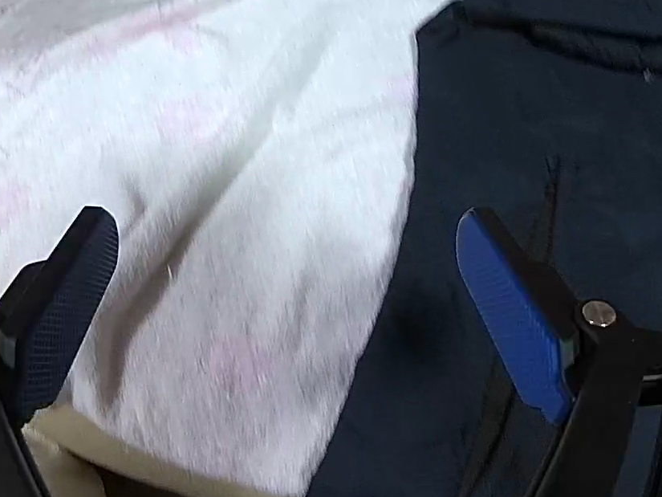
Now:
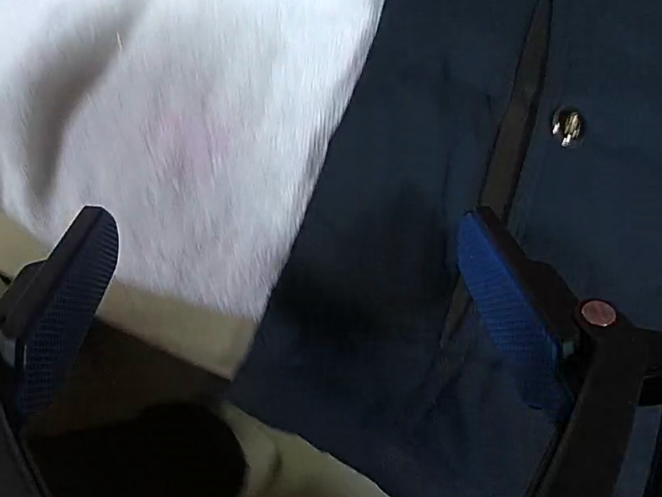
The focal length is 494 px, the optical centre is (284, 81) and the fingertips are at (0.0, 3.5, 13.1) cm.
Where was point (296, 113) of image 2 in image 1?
[328, 337]
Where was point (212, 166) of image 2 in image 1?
[258, 382]
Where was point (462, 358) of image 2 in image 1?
out of view
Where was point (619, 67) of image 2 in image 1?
[618, 256]
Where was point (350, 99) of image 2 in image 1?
[374, 325]
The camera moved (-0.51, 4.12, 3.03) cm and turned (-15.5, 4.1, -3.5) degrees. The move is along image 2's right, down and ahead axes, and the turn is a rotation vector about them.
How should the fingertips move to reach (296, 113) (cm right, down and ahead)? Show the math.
Match in image 1: (328, 337)
Lens distortion: too large to triangulate
Estimated depth ≈ 17.9 cm
Right of the camera = (x - centre x) · depth / focal length = (296 - 284) · 17.9 / 494 = 0.4 cm
Down from the camera = (y - centre y) · depth / focal length = (113 - 81) · 17.9 / 494 = 1.2 cm
Offset = (right, down, depth) - fingertips = (0.4, 1.2, 17.9) - (0.0, 3.5, 13.1) = (0.4, -2.3, 4.8) cm
Between the fingers? no
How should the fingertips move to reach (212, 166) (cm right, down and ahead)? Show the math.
Match in image 1: (258, 382)
Lens distortion: too large to triangulate
Estimated depth ≈ 17.2 cm
Right of the camera = (x - centre x) · depth / focal length = (212 - 284) · 17.2 / 494 = -2.5 cm
Down from the camera = (y - centre y) · depth / focal length = (166 - 81) · 17.2 / 494 = 3.0 cm
Offset = (right, down, depth) - fingertips = (-2.5, 3.0, 17.2) - (0.0, 3.5, 13.1) = (-2.5, -0.5, 4.1) cm
Between the fingers? no
